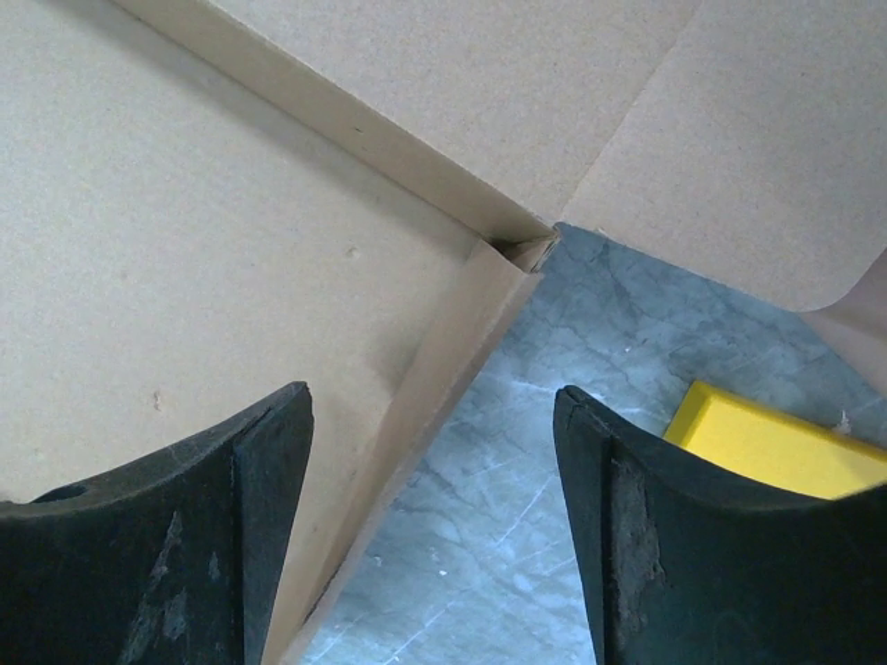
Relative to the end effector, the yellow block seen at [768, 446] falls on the right.
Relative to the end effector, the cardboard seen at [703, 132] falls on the right.
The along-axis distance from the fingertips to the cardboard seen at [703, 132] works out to 14 mm.
